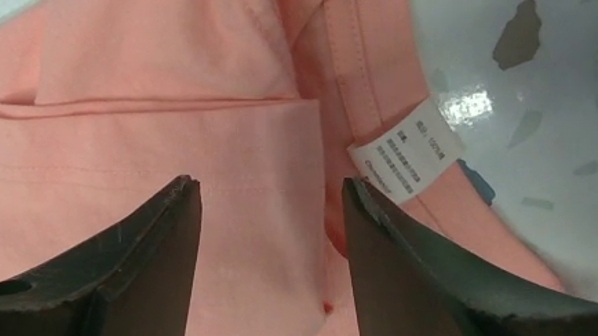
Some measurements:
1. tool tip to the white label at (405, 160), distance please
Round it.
6 cm
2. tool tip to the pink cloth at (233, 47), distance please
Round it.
5 cm
